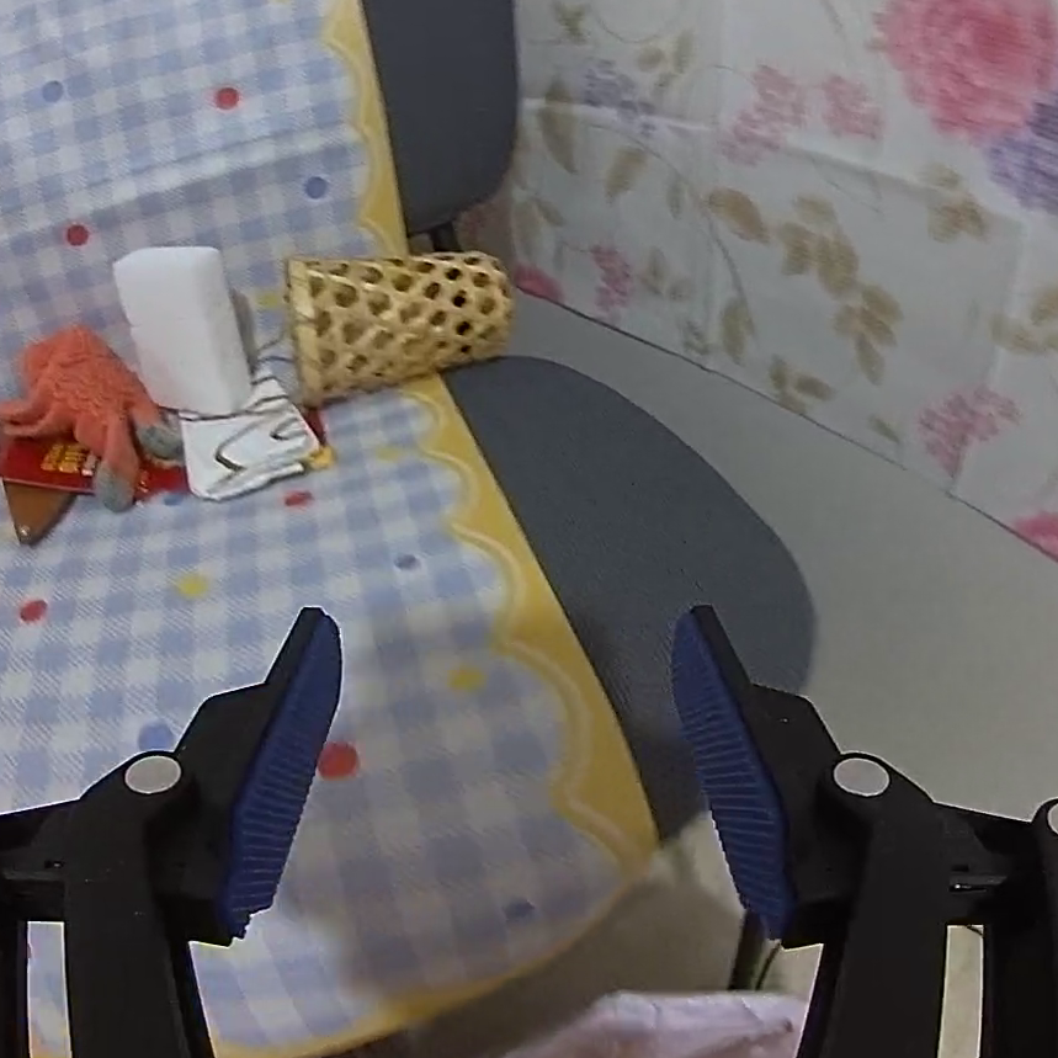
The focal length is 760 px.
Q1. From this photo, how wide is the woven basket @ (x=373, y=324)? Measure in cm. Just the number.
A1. 7.5

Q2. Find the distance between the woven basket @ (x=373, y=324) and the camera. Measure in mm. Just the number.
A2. 431

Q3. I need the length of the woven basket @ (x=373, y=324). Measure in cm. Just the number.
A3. 13.2

